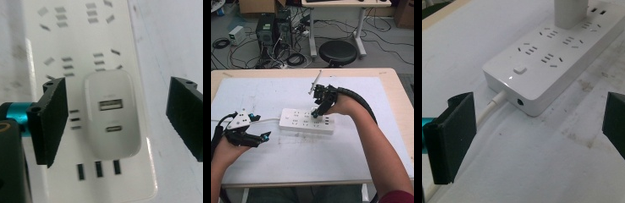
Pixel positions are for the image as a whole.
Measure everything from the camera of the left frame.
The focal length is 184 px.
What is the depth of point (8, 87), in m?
0.170
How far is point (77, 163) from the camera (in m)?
0.136
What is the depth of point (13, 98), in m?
0.169
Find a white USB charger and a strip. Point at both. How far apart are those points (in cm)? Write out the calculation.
White USB charger: at (112, 114), depth ≈ 13.8 cm
Strip: at (68, 38), depth ≈ 14.4 cm
Offset in the image plane ≈ 6.9 cm
Depth offset = 14.4 - 13.8 = 0.6 cm
Total distance = √(offset in the image plane² + depth offset²) = √(6.9² + 0.6²) = 6.9 cm
